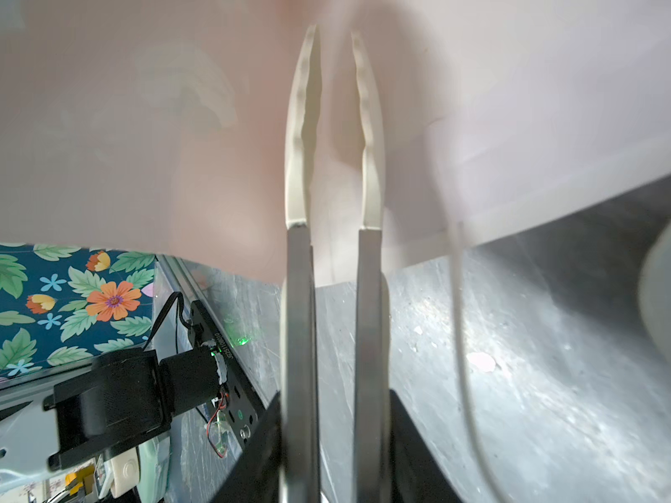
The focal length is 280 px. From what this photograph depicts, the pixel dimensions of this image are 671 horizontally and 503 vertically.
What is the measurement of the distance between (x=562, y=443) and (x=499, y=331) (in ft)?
0.162

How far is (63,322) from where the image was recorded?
1.730 ft

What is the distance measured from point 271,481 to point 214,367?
12.49 inches

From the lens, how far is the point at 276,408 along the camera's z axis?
8.6cm

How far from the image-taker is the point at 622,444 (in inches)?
4.53

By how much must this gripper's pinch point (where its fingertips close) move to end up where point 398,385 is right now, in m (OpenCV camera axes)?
(0.043, 0.035, 0.093)

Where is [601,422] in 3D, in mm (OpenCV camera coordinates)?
(110, 66, 119)

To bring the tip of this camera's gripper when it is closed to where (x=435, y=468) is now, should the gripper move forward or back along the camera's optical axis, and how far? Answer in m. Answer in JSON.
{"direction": "back", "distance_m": 0.037}

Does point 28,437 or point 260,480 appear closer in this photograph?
point 260,480

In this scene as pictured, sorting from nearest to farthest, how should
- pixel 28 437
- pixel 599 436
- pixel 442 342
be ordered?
1. pixel 599 436
2. pixel 442 342
3. pixel 28 437

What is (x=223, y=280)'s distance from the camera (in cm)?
36.6

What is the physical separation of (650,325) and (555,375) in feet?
0.143

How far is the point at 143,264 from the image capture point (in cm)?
57.6

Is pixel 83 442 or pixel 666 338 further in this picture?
pixel 83 442

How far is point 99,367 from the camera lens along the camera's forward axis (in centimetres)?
27.7

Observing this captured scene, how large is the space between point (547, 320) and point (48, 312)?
719mm

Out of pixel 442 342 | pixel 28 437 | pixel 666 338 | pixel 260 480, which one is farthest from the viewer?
pixel 28 437

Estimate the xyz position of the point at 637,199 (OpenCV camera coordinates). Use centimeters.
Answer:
(11.1, -1.8, 10.3)

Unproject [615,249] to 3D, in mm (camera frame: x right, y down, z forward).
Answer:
(108, -1, 110)

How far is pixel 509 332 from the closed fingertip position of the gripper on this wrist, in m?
0.097

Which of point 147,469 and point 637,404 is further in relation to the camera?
point 147,469

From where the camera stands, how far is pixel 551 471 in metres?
0.133

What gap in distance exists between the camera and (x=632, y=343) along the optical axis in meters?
0.110

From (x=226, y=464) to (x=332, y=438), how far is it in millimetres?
242

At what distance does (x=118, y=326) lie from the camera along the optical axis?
60.0 centimetres

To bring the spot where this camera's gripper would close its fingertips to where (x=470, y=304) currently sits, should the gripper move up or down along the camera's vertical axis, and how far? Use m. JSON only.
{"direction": "up", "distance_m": 0.022}

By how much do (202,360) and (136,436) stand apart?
90mm
